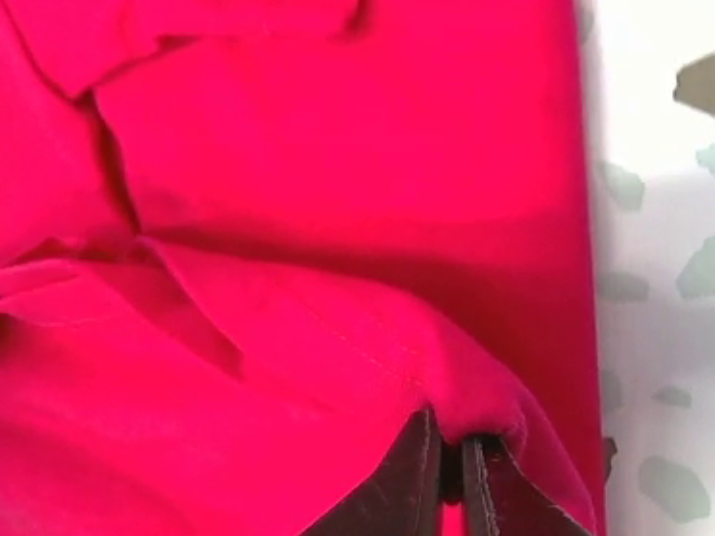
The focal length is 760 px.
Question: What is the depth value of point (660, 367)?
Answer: It's about 6.1 inches away.

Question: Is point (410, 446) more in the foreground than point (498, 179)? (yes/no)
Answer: yes

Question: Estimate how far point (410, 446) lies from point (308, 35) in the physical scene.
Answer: 3.6 inches or so.

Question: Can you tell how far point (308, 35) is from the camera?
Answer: Somewhere near 6.5 inches.

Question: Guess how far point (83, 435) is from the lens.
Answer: Somewhere near 8.8 inches.

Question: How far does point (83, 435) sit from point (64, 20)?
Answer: approx 4.4 inches

